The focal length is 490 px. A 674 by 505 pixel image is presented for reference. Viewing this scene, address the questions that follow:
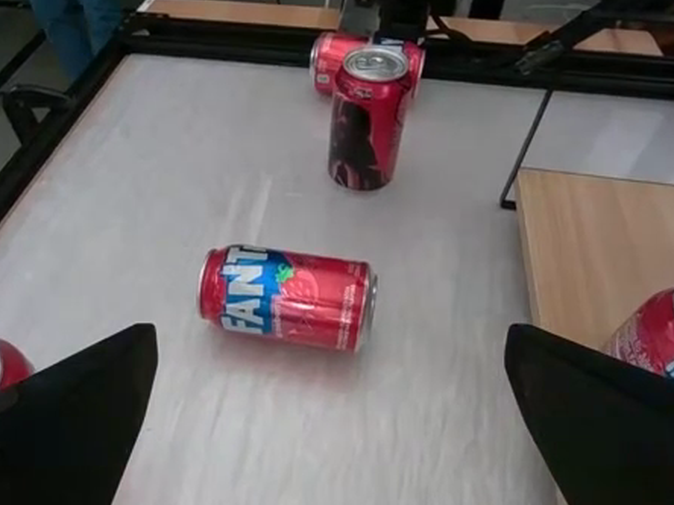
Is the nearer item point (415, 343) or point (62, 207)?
point (415, 343)

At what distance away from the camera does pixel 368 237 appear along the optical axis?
1.481ft

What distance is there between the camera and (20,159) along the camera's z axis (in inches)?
18.39

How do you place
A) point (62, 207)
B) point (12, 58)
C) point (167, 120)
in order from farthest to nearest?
point (12, 58) → point (167, 120) → point (62, 207)

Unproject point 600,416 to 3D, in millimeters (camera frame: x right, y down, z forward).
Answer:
(42, 26, 83)

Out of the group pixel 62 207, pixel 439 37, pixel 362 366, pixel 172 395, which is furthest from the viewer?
pixel 439 37

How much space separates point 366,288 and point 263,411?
0.113 meters

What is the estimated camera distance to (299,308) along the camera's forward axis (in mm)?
335

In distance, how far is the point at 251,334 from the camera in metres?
0.380

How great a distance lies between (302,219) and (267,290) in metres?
0.141

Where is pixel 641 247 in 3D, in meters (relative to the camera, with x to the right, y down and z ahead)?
(0.233, -0.003, 0.405)

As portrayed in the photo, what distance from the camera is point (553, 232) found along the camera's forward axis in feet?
1.345

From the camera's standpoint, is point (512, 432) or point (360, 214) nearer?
point (512, 432)

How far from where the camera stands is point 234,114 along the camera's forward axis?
55.4 cm

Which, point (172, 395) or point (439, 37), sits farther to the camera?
point (439, 37)

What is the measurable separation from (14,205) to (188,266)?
0.194 m

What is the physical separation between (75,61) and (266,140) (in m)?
1.473

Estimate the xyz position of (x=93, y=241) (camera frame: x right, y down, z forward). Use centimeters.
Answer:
(-22.1, -1.0, 42.3)

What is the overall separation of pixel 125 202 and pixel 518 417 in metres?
0.382

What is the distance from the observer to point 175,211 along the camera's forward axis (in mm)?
454

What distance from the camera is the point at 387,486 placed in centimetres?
31.7

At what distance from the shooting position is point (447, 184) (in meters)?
0.503

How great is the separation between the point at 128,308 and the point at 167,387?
8.0 cm
